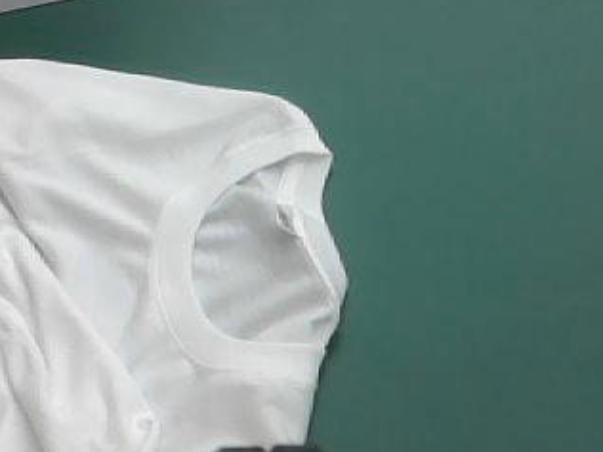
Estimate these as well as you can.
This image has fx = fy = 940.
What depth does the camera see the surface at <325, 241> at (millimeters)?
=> ~531 mm
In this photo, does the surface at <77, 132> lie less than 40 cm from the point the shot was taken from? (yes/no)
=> no
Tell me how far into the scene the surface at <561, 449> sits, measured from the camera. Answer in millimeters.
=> ~451 mm
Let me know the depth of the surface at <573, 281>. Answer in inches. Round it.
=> ~20 in
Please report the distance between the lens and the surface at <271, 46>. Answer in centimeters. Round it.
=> ~64 cm
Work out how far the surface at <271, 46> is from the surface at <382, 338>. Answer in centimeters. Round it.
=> ~24 cm
